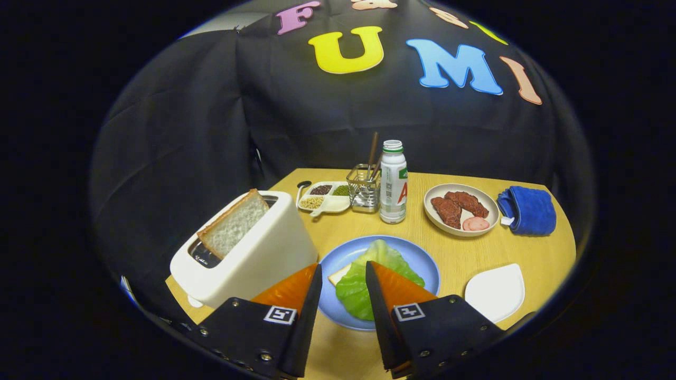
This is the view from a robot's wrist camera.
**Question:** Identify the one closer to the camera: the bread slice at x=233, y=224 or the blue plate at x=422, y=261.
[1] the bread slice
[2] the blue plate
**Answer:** 1

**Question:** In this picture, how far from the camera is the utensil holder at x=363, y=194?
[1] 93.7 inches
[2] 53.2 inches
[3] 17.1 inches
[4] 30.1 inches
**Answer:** 3

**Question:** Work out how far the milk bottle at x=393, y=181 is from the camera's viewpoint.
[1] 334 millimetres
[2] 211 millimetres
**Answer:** 1

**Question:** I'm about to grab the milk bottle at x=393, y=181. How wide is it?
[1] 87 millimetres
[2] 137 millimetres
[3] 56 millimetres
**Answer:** 3

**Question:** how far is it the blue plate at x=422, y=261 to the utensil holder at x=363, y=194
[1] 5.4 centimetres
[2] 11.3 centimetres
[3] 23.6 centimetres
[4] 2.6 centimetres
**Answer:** 3

